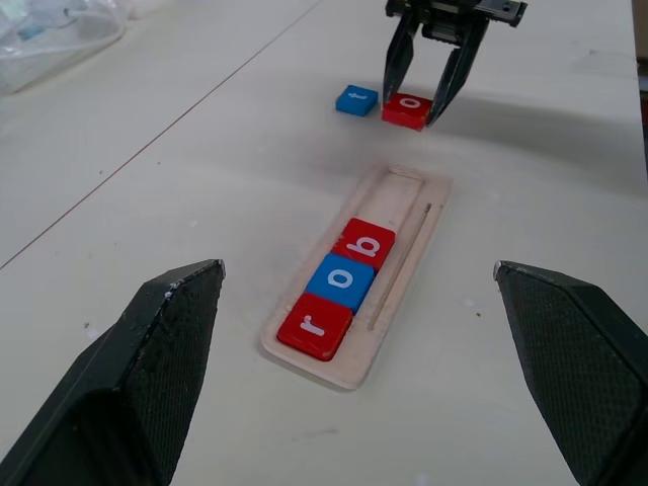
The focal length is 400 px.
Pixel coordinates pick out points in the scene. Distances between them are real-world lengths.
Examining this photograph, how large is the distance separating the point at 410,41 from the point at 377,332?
220mm

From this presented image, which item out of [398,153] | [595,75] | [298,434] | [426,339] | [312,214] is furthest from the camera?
[595,75]

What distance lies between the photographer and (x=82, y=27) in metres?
0.435

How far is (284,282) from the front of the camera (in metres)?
0.231

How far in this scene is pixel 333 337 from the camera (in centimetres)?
20.3

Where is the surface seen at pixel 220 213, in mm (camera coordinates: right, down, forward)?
(-71, -24, 271)

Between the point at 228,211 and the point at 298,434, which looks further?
the point at 228,211

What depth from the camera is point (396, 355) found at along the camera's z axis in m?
0.201

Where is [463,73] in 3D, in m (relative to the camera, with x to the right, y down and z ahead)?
(0.099, -0.125, 0.280)

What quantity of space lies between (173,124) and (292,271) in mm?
201

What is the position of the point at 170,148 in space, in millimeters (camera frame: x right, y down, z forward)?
(-125, -82, 322)

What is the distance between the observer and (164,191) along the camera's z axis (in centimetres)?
28.7

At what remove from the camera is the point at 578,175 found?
0.927 feet

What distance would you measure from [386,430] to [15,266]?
0.242 m

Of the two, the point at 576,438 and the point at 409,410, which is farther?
the point at 409,410

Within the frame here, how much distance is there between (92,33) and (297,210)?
0.369m

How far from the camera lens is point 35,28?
0.404m

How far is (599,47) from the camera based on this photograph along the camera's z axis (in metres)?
0.416

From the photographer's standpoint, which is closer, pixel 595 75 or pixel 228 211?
pixel 228 211

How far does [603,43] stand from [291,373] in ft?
1.575

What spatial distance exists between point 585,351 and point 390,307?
0.150 m

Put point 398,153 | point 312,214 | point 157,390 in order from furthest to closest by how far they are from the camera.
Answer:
point 398,153
point 312,214
point 157,390

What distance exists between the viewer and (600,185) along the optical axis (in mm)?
275
